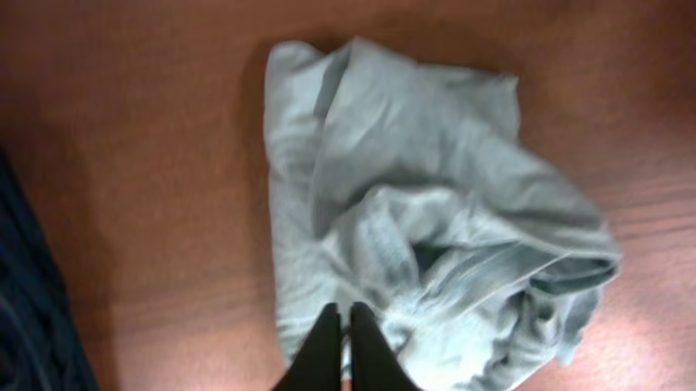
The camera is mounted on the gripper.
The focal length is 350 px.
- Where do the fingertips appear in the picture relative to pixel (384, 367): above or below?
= above
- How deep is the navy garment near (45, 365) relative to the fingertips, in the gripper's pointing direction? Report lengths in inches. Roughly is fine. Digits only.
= 3
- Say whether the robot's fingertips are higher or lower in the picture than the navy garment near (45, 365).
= higher
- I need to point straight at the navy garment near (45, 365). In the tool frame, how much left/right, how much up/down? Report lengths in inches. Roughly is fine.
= left by 8, down by 5
